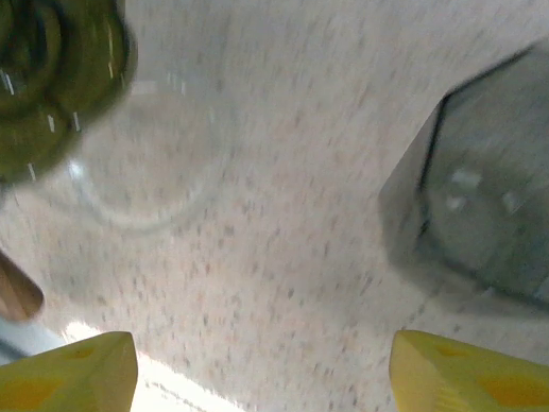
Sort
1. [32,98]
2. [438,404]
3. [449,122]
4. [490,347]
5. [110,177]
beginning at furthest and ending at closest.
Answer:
[110,177] > [449,122] > [490,347] > [32,98] > [438,404]

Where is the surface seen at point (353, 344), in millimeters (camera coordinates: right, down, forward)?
(40, 70, 213)

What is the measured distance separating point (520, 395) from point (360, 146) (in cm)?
17.2

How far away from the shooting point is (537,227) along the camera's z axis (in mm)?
211

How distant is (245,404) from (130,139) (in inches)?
6.55

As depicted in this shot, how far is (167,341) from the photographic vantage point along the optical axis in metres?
0.227

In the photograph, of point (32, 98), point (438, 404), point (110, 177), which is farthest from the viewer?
point (110, 177)

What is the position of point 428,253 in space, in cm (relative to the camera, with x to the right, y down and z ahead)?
(7.9, 2.4, 21.6)

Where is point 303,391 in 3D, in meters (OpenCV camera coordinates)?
(0.014, 0.094, 0.212)

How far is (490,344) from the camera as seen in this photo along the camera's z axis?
20.4 cm

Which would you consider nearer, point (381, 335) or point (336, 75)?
point (381, 335)

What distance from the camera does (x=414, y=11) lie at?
9.50 inches

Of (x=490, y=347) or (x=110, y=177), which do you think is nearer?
(x=490, y=347)

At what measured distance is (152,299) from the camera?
0.763 ft

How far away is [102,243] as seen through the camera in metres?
0.244

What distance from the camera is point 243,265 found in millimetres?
229

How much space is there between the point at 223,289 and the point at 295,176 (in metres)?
0.074

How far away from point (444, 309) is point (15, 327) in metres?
0.243

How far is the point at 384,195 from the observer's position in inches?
8.85

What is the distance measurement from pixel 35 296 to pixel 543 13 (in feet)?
1.004

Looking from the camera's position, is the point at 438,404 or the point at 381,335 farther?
the point at 381,335

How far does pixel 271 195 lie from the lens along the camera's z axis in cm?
23.4

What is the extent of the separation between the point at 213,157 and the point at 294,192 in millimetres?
52
